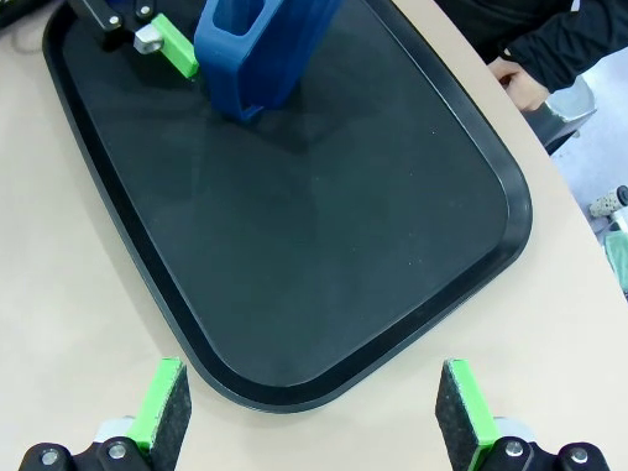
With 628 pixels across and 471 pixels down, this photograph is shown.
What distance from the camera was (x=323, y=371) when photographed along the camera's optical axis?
247 millimetres

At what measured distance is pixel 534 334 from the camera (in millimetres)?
292

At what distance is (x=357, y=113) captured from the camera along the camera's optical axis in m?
0.31

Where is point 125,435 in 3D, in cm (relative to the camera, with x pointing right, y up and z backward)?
(-4.5, -4.7, -9.1)

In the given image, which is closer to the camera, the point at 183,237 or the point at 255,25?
the point at 255,25

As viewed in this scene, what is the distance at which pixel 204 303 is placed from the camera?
0.24 metres

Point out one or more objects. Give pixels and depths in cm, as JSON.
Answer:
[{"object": "black tray", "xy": [323, 221], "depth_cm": 27.5}]

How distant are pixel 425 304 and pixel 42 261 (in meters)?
0.24

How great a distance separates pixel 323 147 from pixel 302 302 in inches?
4.08

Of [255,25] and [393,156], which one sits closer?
[255,25]

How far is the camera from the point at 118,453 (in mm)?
85

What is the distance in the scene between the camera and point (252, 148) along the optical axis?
279mm

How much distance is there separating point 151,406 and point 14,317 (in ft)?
0.57

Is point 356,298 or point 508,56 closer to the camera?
point 356,298

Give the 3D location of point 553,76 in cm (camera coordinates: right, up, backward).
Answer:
(25.0, 16.8, -39.8)

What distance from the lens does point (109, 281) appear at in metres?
0.24

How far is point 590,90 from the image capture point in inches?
44.45

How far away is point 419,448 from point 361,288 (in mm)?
108
